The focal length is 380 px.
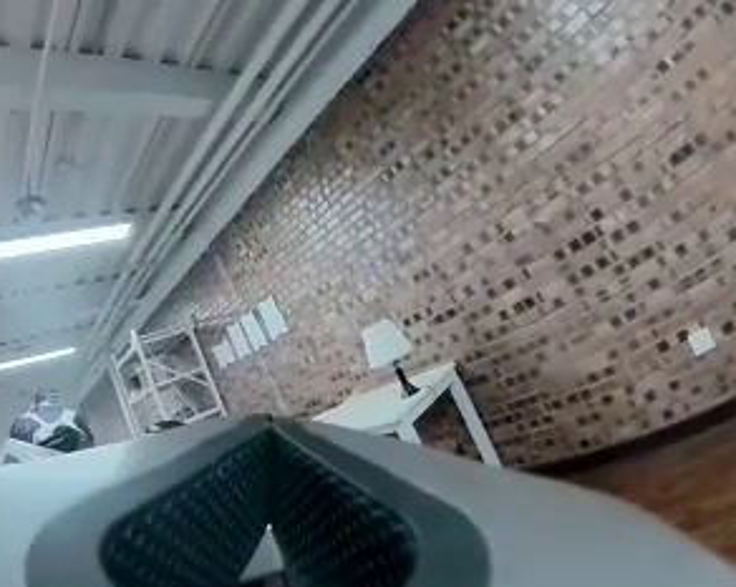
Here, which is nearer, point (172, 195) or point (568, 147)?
point (568, 147)

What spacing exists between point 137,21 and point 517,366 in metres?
2.48

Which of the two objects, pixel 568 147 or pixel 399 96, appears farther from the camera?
pixel 399 96

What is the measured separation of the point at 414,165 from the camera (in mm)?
1809

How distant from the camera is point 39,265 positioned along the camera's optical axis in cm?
275.9

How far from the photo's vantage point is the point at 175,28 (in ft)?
4.91

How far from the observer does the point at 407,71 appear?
1.69 meters

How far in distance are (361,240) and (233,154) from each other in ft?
3.33

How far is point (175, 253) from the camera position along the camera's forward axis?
3.21m

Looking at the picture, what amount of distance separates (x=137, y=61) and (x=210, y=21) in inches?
18.40

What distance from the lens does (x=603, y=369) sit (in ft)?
5.11

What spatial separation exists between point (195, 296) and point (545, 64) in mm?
3139

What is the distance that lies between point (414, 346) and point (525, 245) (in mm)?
766

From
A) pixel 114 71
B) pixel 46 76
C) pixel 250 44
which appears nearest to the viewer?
pixel 46 76

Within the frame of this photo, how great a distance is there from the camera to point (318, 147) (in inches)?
82.67

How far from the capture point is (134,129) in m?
2.00

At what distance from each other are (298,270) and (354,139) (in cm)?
90.9

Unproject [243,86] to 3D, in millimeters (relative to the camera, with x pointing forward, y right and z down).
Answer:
(1679, -613, -1059)

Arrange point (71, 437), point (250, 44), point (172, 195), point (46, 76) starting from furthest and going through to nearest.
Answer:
point (172, 195), point (250, 44), point (71, 437), point (46, 76)

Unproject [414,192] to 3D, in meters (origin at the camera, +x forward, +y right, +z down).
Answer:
(1.846, 0.239, -0.486)

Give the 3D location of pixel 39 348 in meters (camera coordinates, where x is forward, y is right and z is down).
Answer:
(3.628, -3.955, 0.883)

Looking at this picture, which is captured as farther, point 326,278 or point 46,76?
point 326,278

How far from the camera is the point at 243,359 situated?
296.6cm
